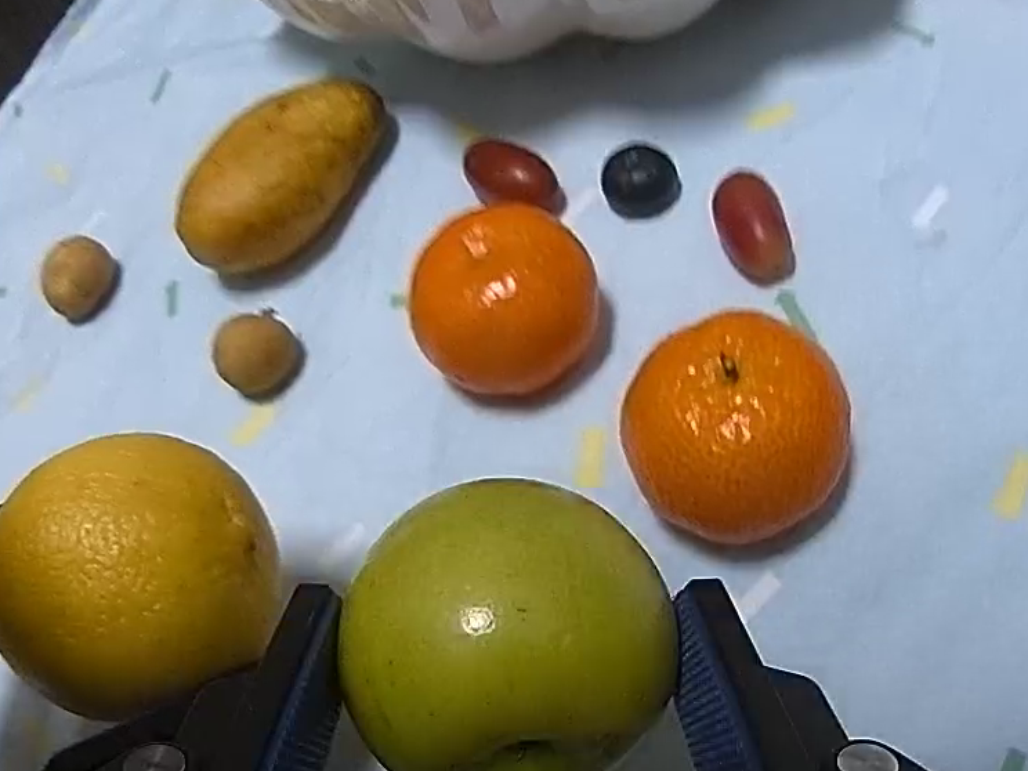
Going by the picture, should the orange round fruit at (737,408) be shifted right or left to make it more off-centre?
right

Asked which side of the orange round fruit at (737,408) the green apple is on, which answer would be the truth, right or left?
left

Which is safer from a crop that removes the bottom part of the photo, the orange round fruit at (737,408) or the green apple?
the orange round fruit

